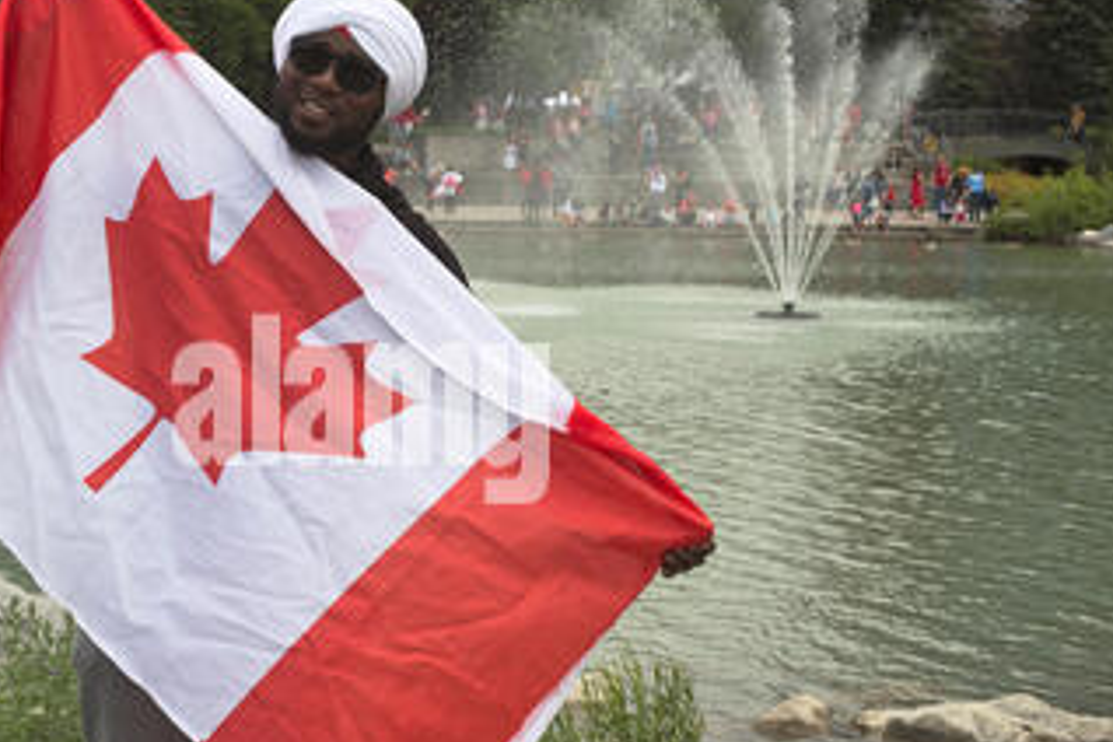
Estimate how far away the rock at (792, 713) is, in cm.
914.1
